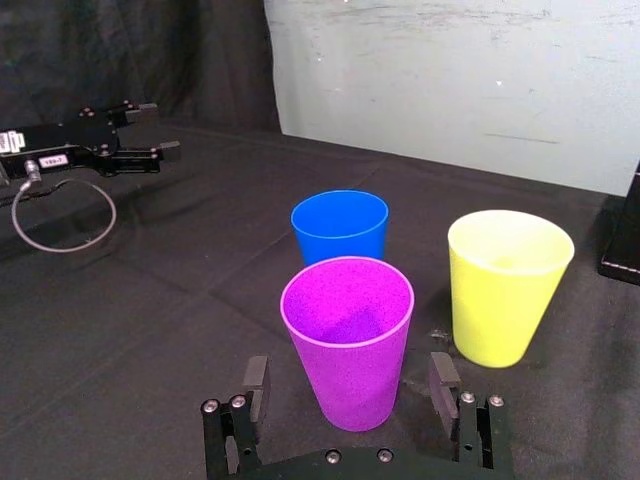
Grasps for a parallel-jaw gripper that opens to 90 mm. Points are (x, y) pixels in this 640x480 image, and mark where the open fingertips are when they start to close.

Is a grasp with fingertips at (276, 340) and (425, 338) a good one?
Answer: Yes

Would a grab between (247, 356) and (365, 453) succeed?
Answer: No

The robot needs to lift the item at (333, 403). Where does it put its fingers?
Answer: [[267, 345], [433, 334]]

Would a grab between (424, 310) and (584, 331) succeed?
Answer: No

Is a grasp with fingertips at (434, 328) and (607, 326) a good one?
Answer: No

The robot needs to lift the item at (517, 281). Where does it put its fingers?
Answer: [[428, 266], [582, 297]]

